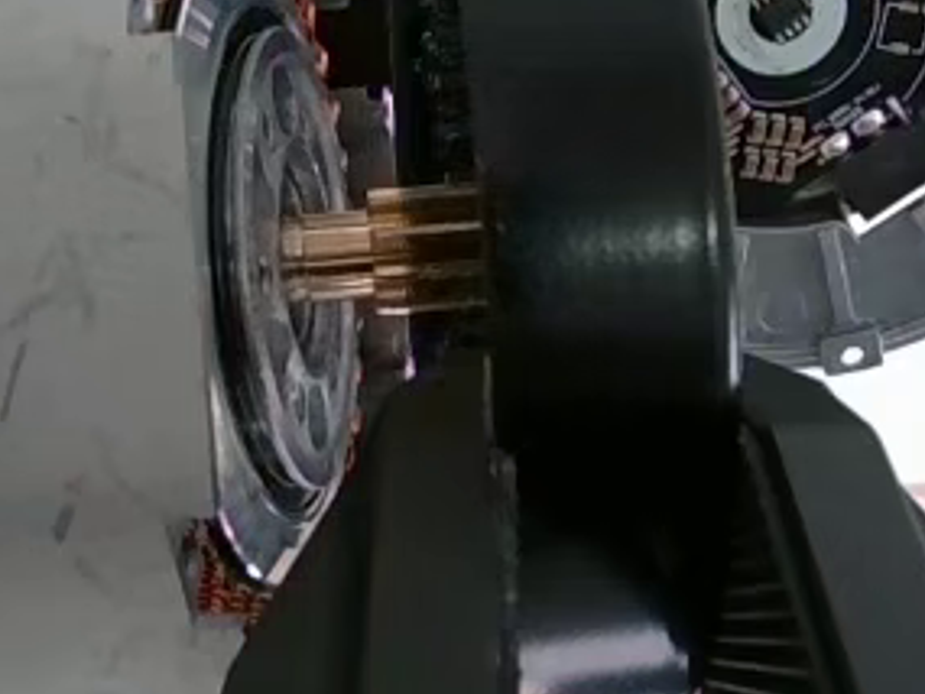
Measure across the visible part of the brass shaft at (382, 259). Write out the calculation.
Real size ≈ 1.0 cm
Opposite edges: (378, 193), (387, 313)
Size in the image = √((387 - 378)² + (313 - 193)²) = 120 px
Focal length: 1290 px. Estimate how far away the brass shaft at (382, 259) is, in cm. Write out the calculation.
Depth = focal length · real size / size in the image = 1290 · 1.0 / 120 = 10.8 cm
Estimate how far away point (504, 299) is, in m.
0.077
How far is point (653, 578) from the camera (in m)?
0.081
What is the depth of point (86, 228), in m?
0.083
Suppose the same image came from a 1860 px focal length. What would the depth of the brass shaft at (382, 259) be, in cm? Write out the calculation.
Depth = focal length · real size / size in the image = 1860 · 1.0 / 120 = 15.5 cm
